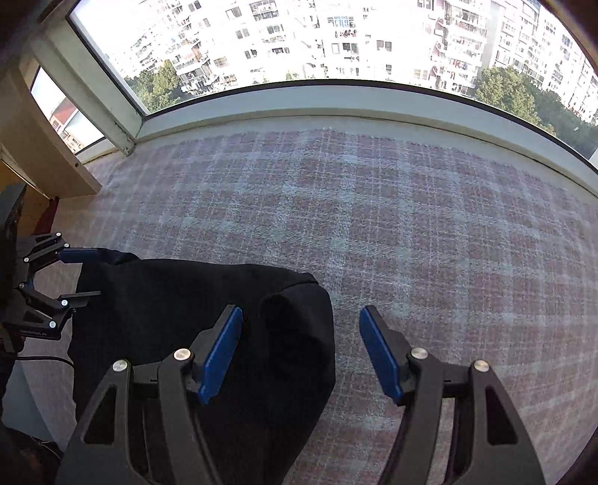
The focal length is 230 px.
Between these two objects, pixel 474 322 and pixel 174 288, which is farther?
pixel 174 288

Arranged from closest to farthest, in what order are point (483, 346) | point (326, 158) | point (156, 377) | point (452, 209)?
1. point (156, 377)
2. point (483, 346)
3. point (452, 209)
4. point (326, 158)

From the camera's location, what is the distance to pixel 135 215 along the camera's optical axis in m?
0.227

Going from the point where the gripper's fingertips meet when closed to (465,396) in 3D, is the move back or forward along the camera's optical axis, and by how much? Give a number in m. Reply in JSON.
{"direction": "back", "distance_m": 0.074}

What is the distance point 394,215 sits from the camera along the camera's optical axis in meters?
0.158

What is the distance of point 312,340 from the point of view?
115 mm

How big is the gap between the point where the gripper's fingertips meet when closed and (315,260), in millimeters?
42

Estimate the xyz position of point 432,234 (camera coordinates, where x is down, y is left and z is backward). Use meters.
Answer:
(-0.010, -0.095, -0.146)

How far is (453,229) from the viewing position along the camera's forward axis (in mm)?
143

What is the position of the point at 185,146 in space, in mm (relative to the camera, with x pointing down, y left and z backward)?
(-133, 148, -250)

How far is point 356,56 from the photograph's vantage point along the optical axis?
18.0 cm

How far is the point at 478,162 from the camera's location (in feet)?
0.513

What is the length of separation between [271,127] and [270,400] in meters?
0.247

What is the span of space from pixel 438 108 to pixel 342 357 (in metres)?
0.259

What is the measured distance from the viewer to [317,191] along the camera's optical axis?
0.179 meters

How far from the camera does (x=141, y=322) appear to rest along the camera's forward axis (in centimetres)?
14.2

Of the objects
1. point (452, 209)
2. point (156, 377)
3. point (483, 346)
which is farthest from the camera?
point (452, 209)

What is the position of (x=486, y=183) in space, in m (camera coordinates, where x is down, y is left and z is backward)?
(-0.058, -0.164, -0.148)

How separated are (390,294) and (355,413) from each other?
0.269 ft

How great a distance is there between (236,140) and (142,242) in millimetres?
152

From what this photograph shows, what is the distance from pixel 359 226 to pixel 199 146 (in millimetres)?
215

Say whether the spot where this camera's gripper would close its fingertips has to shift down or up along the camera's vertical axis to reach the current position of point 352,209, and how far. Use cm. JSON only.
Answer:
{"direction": "up", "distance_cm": 6.7}

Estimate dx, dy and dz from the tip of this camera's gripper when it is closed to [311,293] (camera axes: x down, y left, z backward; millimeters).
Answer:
(-11, -5, -1)

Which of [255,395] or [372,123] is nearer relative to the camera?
[255,395]

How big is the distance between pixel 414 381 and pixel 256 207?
0.545 feet

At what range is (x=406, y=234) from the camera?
0.495 ft

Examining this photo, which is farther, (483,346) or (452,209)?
(452,209)
